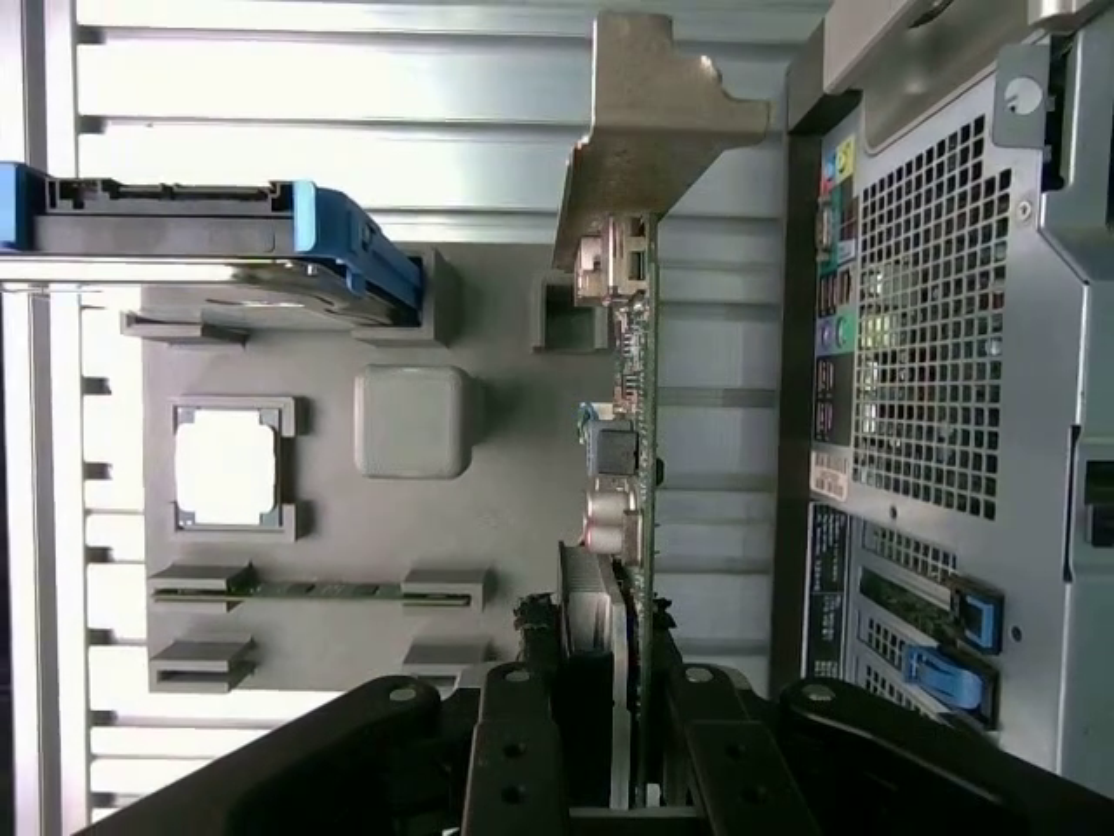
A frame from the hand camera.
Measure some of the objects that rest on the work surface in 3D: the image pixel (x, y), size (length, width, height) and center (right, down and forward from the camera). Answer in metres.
1. gray component tray: [194, 666], [0.036, 0.016, 0.032], [-0.158, 0.109, 0.307] m

